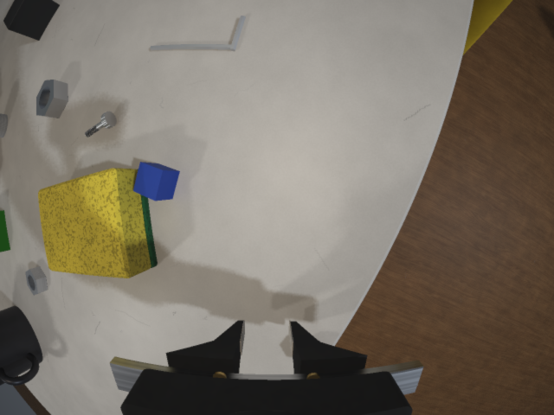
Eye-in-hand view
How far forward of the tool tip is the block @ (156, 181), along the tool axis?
0.8 cm or so.
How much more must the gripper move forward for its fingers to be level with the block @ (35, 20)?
Something like 6.0 cm.
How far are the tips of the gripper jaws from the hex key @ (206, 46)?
Estimated at 16.6 cm.
